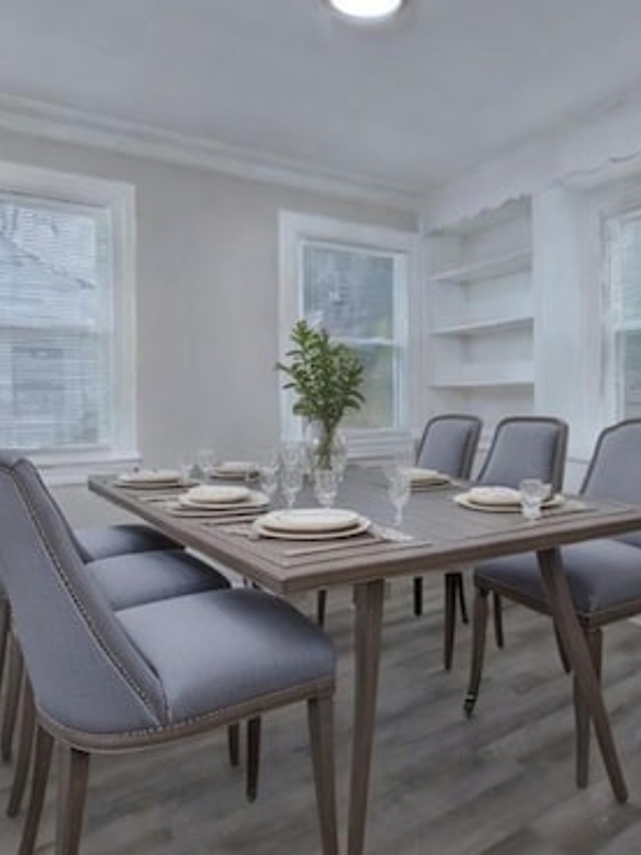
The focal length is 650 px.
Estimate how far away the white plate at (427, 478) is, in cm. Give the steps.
Opposite edges: (410, 477), (450, 477)
Real size ~ 14.8 cm
Size in the image = 450 - 410 = 40 px
Distance from the camera = focal length * real size / size in the image = 650 * 14.8 / 40 = 240.5 cm
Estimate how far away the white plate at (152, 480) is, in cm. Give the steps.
Opposite edges: (116, 479), (188, 478)
Real size ~ 25.5 cm
Size in the image = sqrt((188 - 116)**2 + (479 - 478)**2) = 72 px
Distance from the camera = focal length * real size / size in the image = 650 * 25.5 / 72 = 230.2 cm
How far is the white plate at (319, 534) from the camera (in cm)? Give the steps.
Opposite edges: (254, 532), (370, 526)
Real size ~ 26.9 cm
Size in the image = sqrt((370 - 254)**2 + (532 - 526)**2) = 116 px
Distance from the camera = focal length * real size / size in the image = 650 * 26.9 / 116 = 150.7 cm
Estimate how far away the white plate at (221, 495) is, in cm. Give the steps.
Opposite edges: (178, 496), (255, 496)
Real size ~ 22.6 cm
Size in the image = 255 - 178 = 77 px
Distance from the camera = focal length * real size / size in the image = 650 * 22.6 / 77 = 190.8 cm
